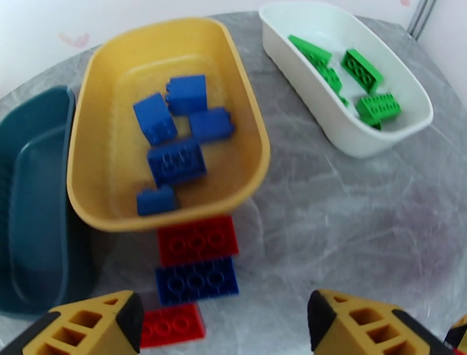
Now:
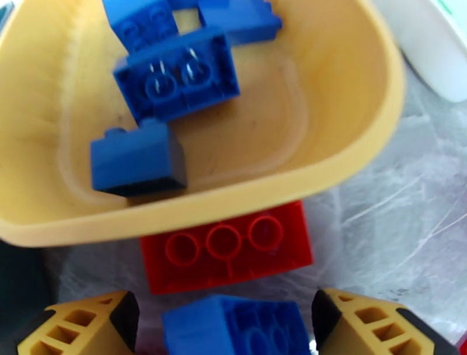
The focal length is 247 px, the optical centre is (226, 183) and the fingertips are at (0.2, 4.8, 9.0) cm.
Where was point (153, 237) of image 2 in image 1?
[163, 238]
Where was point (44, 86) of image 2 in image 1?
[99, 157]
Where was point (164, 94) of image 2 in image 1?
[170, 171]
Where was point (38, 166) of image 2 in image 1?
[99, 202]
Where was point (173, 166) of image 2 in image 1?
[174, 205]
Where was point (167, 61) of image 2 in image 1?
[172, 154]
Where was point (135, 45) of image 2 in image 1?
[154, 141]
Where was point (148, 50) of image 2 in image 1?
[162, 148]
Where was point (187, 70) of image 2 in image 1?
[181, 160]
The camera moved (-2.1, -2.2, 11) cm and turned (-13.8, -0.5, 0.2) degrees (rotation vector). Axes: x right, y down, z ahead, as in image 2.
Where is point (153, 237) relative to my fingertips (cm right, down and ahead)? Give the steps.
Match in image 1: (163, 238)
Lens distortion: small
With the camera's turn undone = (163, 238) rotated by (13.8, 0.5, -0.2) degrees = (167, 178)
Disparity in y = 178 - 237 = -59 px
Pixels from centre = 178 - 183 = -5 px
Depth = (focal length * move down - pixels from centre * move ahead) / disparity = (247 * (-2.2) - (-5) * 11) / (-59) = (-543.4 - (-55)) / (-59) = -488.4 / (-59) = 8.3 cm
Right of the camera ≈ -2.6 cm
Down from the camera ≈ 1.9 cm
From the fingertips = (right, down, depth) - fingertips = (-2.6, 1.9, 8.3) - (0.2, 4.8, 9.0) = (-2.8, -2.9, -0.7) cm
Is that point where the fingertips would close? no
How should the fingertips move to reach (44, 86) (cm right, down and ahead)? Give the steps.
Match in image 1: (99, 157)
Lens distortion: too large to triangulate
Estimated depth ≈ 10.3 cm
Right of the camera ≈ -10.8 cm
Down from the camera ≈ -5.7 cm
From the fingertips = (right, down, depth) - fingertips = (-10.8, -5.7, 10.3) - (0.2, 4.8, 9.0) = (-11.0, -10.5, 1.3) cm
Is that point where the fingertips would close? no
